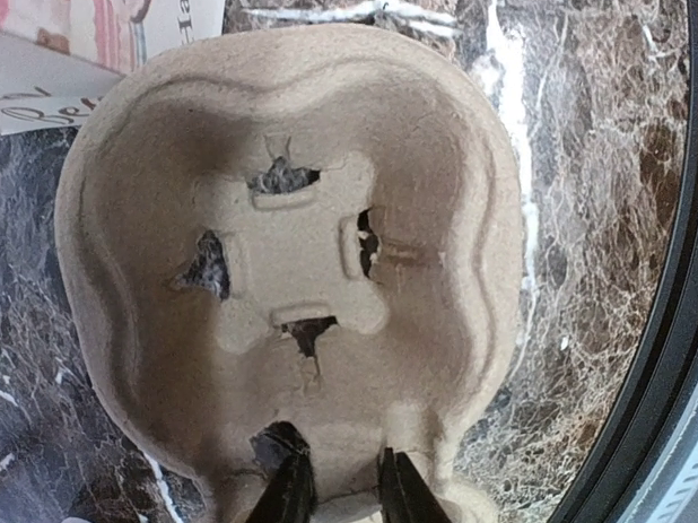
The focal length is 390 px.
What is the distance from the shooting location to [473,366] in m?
0.080

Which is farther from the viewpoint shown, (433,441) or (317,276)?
(317,276)

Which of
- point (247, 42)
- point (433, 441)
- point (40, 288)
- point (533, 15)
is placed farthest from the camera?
point (40, 288)

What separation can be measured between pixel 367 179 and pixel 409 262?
26 mm

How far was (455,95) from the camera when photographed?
69 millimetres

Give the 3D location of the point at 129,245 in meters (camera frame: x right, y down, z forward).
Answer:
(-0.051, -0.004, 0.080)

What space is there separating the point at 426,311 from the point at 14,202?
0.575 ft

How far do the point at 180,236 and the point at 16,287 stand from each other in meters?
0.119

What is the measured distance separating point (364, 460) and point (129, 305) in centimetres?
6.4

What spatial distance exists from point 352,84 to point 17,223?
0.160 meters

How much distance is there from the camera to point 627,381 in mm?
138

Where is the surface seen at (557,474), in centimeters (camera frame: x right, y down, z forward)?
(10.2, 10.3, 14.9)

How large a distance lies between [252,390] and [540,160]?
0.383 feet

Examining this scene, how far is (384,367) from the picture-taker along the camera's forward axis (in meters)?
0.096

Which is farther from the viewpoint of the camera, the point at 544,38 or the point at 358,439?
the point at 544,38

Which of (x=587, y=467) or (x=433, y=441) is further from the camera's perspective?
(x=587, y=467)

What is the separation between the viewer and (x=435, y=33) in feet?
0.368

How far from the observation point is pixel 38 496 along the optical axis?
6.58 inches

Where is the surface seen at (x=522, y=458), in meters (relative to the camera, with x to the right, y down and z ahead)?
(0.078, 0.087, 0.147)

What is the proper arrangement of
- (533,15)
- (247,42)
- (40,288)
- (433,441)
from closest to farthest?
(247,42) < (433,441) < (533,15) < (40,288)

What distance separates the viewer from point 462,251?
0.255 feet

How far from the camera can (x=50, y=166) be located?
12.3 cm

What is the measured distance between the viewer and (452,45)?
113 mm
